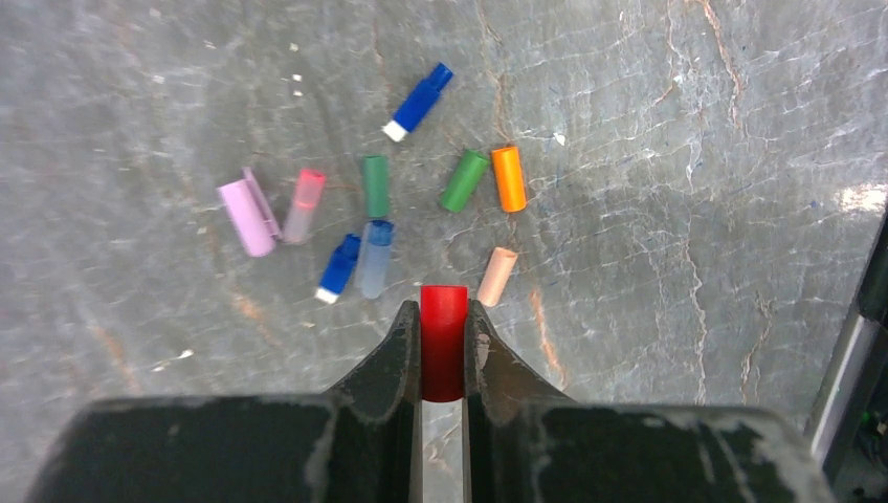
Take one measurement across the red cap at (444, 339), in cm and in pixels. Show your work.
Physical size ≈ 3.0 cm
Opposite edges: (444, 285), (444, 401)
Size in pixels = 401 - 285 = 116 px
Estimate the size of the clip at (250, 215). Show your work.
Physical size ≈ 3.8 cm
Opposite edges: (234, 181), (269, 252)
Size in pixels = √((269 - 234)² + (252 - 181)²) = 79 px
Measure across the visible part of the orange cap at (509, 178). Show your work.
Physical size ≈ 3.1 cm
Opposite edges: (503, 148), (516, 211)
Size in pixels = √((516 - 503)² + (211 - 148)²) = 64 px
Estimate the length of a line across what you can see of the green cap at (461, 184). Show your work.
Physical size ≈ 3.1 cm
Opposite edges: (447, 209), (479, 154)
Size in pixels = √((479 - 447)² + (209 - 154)²) = 64 px
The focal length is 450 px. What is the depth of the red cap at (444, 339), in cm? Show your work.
Depth = focal length · physical size / size in pixels = 450 · 3.0 / 116 = 11.6 cm
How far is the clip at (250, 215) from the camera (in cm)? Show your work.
Depth = focal length · physical size / size in pixels = 450 · 3.8 / 79 = 21.6 cm
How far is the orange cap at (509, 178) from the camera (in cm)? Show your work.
Depth = focal length · physical size / size in pixels = 450 · 3.1 / 64 = 21.8 cm
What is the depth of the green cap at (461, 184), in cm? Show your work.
Depth = focal length · physical size / size in pixels = 450 · 3.1 / 64 = 21.8 cm
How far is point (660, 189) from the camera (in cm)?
22.4
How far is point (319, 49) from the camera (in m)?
0.215
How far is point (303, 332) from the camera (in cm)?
26.9
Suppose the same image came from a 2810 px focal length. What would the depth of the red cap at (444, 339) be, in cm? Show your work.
Depth = focal length · physical size / size in pixels = 2810 · 3.0 / 116 = 72.7 cm
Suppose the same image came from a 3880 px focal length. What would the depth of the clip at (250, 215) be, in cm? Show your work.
Depth = focal length · physical size / size in pixels = 3880 · 3.8 / 79 = 186.6 cm
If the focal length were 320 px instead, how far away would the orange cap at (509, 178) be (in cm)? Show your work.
Depth = focal length · physical size / size in pixels = 320 · 3.1 / 64 = 15.5 cm
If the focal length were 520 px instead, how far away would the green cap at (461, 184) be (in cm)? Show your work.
Depth = focal length · physical size / size in pixels = 520 · 3.1 / 64 = 25.2 cm
